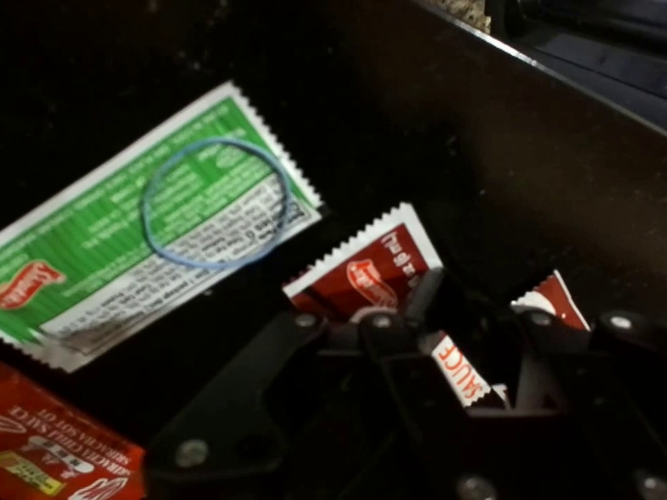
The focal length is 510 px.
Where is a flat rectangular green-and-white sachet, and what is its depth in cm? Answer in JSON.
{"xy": [121, 232], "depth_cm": 13.2}
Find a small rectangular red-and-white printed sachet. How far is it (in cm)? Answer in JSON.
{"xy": [360, 267], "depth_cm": 15.3}
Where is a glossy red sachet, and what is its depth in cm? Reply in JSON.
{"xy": [23, 437], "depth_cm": 15.6}
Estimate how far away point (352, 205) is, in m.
0.14
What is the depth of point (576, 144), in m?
0.15
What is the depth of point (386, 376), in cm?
9.7
